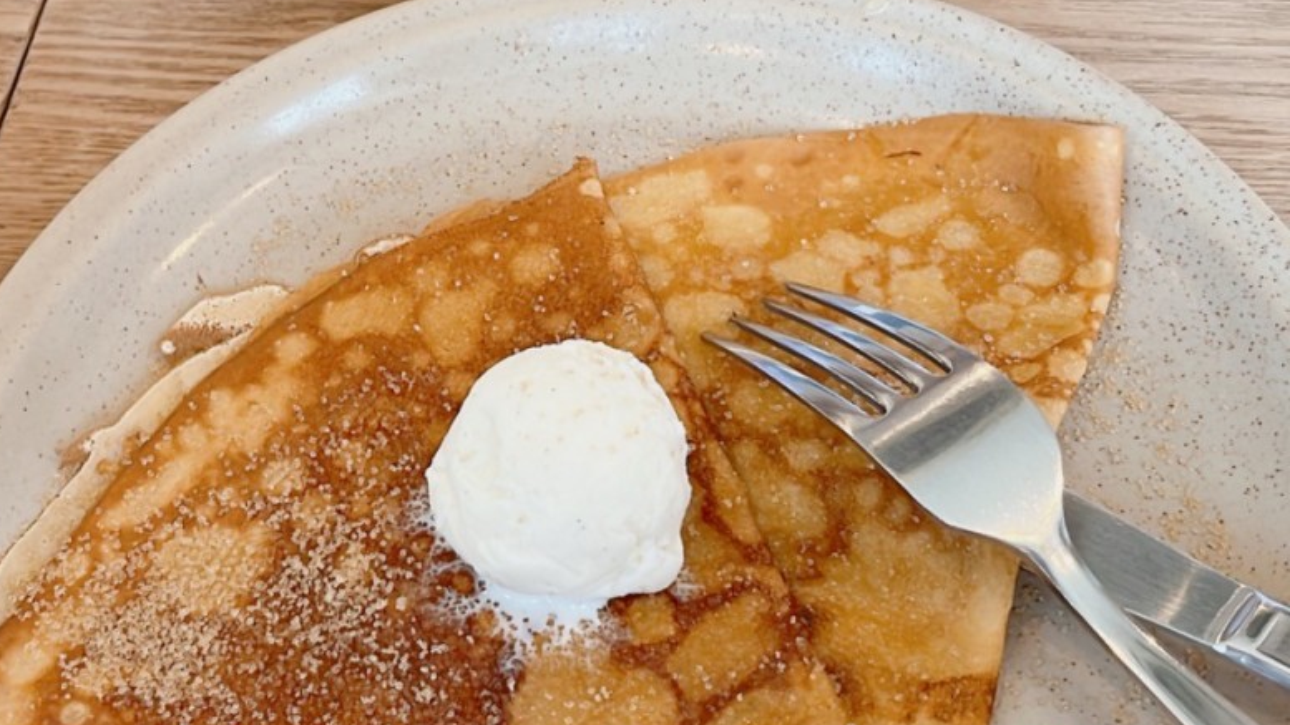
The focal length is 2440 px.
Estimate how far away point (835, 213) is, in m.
0.457
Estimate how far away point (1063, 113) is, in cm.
45.4
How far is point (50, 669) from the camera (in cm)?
41.7
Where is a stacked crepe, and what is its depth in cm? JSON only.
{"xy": [384, 661], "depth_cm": 41.4}
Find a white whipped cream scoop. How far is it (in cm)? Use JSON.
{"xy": [565, 478], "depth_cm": 40.2}
